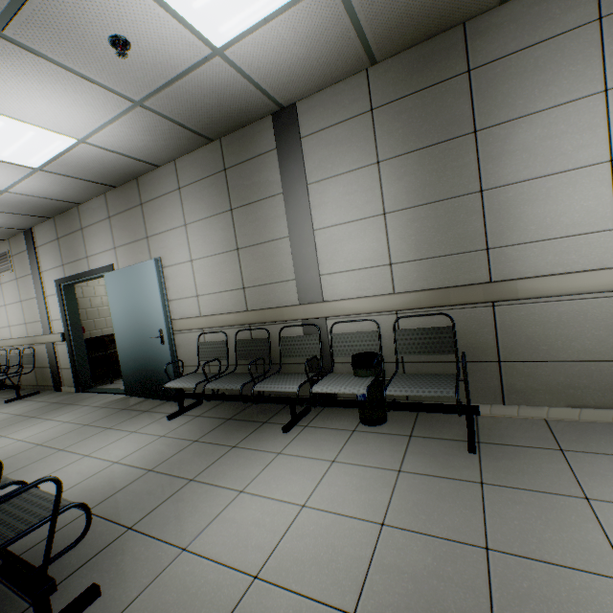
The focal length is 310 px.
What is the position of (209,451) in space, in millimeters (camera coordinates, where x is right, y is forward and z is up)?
(-891, 2811, -1331)

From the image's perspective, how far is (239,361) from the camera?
4.00m

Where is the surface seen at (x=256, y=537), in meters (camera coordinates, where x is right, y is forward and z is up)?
(-0.28, 1.73, -1.31)

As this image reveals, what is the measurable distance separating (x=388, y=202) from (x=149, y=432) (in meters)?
3.55

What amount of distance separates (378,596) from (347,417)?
1.81 metres

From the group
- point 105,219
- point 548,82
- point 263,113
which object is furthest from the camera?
point 105,219

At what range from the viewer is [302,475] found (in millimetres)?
2246

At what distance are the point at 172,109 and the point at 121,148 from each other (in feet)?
3.43

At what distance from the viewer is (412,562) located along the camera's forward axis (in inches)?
56.9

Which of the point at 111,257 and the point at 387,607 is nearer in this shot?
the point at 387,607

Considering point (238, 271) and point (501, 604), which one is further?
point (238, 271)

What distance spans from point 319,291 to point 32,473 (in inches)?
128

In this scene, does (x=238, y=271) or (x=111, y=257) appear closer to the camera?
(x=238, y=271)

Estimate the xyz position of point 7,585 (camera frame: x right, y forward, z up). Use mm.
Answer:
(-1609, 1647, -1501)

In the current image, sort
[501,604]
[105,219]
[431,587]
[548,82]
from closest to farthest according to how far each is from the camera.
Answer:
1. [501,604]
2. [431,587]
3. [548,82]
4. [105,219]

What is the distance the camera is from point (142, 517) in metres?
2.04

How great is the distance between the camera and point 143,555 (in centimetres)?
172

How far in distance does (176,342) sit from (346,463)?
125 inches

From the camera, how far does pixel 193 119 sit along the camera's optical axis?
3.24 m

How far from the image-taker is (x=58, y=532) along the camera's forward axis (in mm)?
2014

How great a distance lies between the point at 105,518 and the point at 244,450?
1.05m

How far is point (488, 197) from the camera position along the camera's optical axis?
8.39ft

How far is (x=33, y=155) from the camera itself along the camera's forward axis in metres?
3.49
